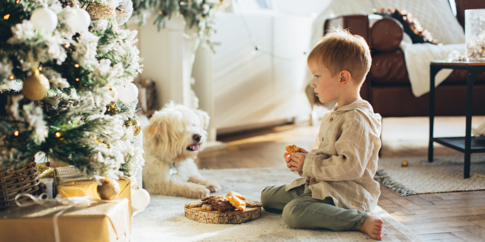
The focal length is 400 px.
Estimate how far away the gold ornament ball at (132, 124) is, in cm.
153.0
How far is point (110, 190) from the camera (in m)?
1.21
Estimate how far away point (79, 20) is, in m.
1.11
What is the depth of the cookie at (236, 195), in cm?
157.3
